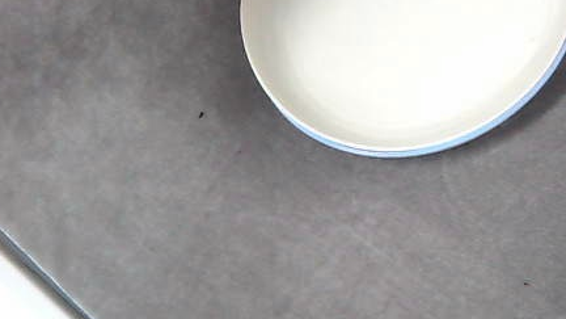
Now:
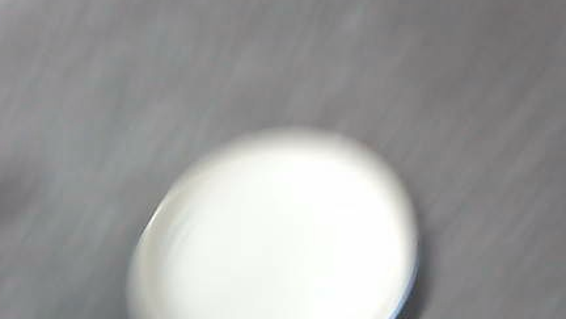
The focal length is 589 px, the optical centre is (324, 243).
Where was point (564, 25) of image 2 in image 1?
out of view
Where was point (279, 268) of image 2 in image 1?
[407, 15]
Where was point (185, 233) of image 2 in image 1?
out of view
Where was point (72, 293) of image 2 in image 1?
[177, 58]
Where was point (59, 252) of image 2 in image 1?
[156, 12]
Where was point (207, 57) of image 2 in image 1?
out of view
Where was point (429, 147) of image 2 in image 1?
out of view
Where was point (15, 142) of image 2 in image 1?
out of view
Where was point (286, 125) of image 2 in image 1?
out of view
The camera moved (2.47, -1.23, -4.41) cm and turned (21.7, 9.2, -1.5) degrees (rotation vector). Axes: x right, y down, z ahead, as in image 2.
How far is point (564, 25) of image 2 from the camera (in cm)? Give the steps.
Same point in image 1: out of view, so can't triangulate
Depth by eye: about 60.5 cm
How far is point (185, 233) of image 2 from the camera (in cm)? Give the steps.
Same point in image 1: out of view, so can't triangulate
Depth by eye: about 47.9 cm
